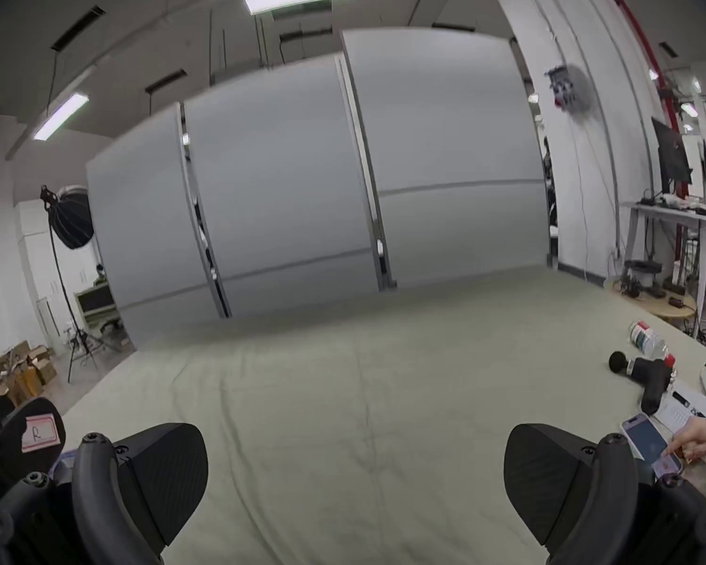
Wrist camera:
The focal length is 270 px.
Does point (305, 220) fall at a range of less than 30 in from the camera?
No.
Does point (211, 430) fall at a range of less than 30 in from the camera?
Yes.
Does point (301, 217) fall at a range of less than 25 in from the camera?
No.
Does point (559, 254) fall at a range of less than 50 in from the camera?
No.
